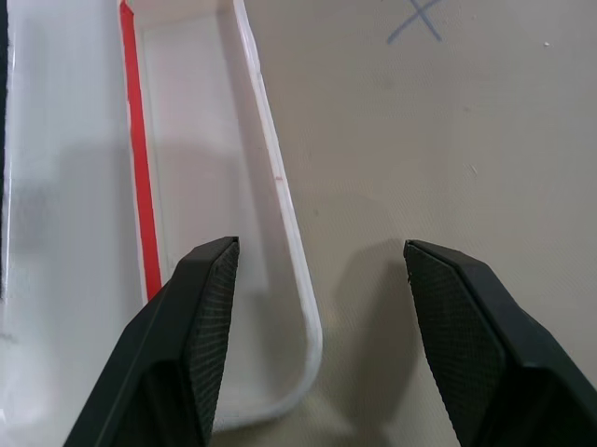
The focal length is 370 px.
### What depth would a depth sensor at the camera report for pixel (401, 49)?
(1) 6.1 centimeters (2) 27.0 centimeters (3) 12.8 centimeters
(3) 12.8 centimeters

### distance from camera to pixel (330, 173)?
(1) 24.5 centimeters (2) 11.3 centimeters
(2) 11.3 centimeters

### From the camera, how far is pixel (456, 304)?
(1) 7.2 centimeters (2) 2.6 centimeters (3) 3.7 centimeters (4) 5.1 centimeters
(1) 7.2 centimeters

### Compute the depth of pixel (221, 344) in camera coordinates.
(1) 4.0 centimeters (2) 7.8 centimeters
(2) 7.8 centimeters

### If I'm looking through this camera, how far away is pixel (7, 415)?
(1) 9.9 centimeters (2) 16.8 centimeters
(1) 9.9 centimeters

